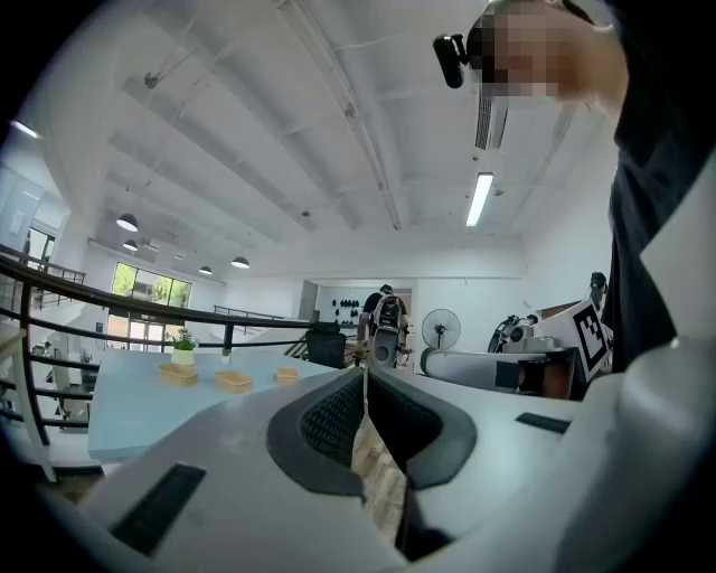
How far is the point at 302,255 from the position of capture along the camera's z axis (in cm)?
476.3

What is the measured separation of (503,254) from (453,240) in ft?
3.840

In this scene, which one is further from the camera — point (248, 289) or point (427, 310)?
point (248, 289)

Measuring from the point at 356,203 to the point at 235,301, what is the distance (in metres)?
5.676

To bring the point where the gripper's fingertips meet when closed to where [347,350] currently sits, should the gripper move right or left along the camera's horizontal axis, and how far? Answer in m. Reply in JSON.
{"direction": "left", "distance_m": 0.201}

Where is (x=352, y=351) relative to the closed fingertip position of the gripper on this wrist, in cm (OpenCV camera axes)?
(-12.8, 88.9, 215.2)

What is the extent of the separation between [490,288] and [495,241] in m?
1.097

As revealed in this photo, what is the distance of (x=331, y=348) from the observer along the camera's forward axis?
1961 mm

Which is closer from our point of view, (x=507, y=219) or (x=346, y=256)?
(x=507, y=219)

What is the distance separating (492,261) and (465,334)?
1655 millimetres

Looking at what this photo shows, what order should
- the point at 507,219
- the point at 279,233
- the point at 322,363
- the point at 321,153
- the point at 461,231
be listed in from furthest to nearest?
1. the point at 279,233
2. the point at 461,231
3. the point at 507,219
4. the point at 321,153
5. the point at 322,363

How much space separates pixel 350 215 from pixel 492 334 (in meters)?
4.108

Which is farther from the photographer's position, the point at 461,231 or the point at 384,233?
the point at 384,233

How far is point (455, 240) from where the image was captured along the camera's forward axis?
345.5 cm

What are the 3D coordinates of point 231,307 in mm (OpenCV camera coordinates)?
(-5077, 883, 5599)

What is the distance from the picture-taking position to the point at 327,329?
2081mm

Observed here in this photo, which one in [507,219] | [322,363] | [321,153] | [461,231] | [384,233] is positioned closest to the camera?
[322,363]

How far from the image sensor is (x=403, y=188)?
2.661 m

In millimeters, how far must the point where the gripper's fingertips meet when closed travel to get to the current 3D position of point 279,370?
889

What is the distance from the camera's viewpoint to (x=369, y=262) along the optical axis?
4.015m

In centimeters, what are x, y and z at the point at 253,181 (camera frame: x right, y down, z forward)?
(-227.5, -216.6, 287.9)

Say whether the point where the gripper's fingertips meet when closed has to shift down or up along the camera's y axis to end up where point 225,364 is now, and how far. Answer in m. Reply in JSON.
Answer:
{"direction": "down", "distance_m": 0.395}

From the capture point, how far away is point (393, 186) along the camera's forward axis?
2.655 m

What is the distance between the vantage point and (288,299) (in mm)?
4805

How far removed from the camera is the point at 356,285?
580.4 cm

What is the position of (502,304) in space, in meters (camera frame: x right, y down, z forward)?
(2.856, 0.414, 2.826)

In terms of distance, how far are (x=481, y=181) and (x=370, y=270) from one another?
9.181 feet
